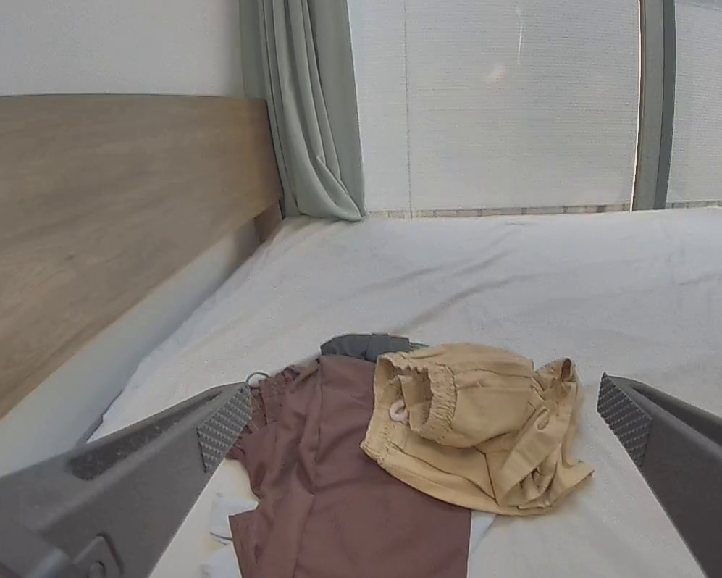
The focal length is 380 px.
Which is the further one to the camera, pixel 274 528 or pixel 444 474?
pixel 444 474

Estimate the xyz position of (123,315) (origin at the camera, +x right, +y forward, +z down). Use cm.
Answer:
(-43.1, 64.6, 6.4)

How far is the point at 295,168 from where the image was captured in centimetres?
130.8

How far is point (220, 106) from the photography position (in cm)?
97.1

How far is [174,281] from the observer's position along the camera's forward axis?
87.0 centimetres

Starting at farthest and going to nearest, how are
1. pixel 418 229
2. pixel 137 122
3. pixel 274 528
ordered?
pixel 418 229 → pixel 137 122 → pixel 274 528

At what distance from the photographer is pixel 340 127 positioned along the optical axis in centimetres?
128.8

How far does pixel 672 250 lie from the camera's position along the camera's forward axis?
3.013 ft

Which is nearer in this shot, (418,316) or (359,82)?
(418,316)

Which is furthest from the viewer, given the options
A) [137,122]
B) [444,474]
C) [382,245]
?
[382,245]

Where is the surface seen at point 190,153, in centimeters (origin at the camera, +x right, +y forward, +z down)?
(-42.7, 85.1, -31.3)

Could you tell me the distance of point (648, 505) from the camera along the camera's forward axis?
1.135ft

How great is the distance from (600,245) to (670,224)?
17.25 inches

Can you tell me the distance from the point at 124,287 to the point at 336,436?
1.560ft

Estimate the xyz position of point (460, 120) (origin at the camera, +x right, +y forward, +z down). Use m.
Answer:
(0.398, 1.382, -0.678)

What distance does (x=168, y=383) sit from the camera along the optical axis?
2.009 feet

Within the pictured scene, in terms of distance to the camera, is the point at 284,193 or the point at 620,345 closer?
the point at 620,345

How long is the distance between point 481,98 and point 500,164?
0.290 meters

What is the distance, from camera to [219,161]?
3.239ft

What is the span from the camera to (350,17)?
1.248 meters

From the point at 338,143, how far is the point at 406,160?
31.9 cm

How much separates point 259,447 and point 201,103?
84.2cm

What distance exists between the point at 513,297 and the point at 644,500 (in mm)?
522
